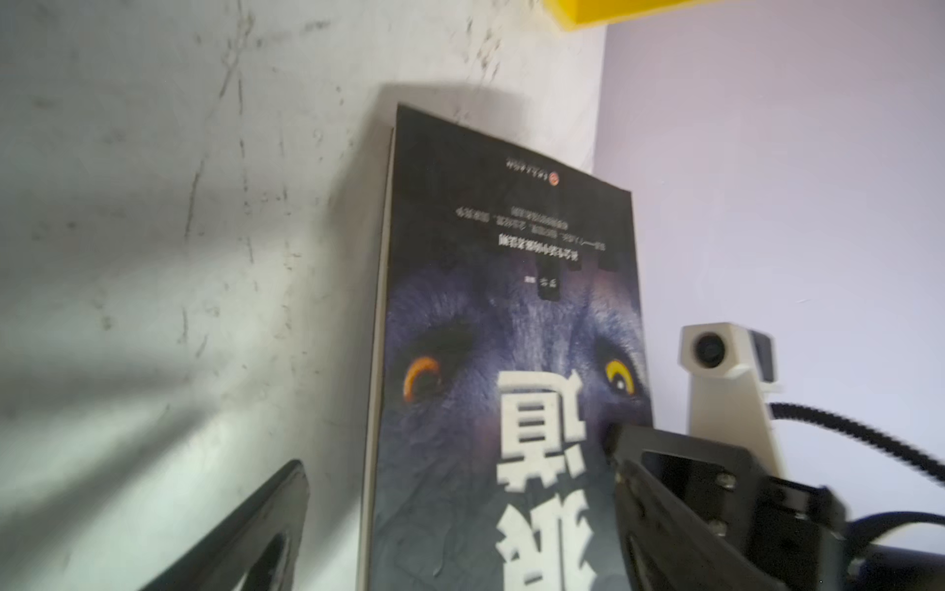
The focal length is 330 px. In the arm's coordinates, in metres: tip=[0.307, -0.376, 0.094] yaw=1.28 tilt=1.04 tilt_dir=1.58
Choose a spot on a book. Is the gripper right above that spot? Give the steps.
Book: pixel (485, 307)
Going straight down, the gripper lands at: (373, 441)
Offset right in the picture ≈ 0.054 m
Offset up in the picture ≈ 0.034 m
Picture right, in the arm's axes = (cos(yaw), sin(yaw)) = (cos(1.28), sin(1.28)) = (0.287, 0.958)
Picture up, in the arm's axes = (-sin(yaw), cos(yaw)) = (-0.958, 0.287)
Move = offset right * picture right + offset up * picture up = 0.054 * (0.287, 0.958) + 0.034 * (-0.958, 0.287) = (-0.017, 0.061) m
New position = tip + move = (0.307, -0.376) + (-0.017, 0.061) = (0.290, -0.315) m
Length of the move = sqrt((-0.017)^2 + 0.061^2) = 0.063 m
Lined up (within 0.02 m)? 0.063 >= 0.02, so no
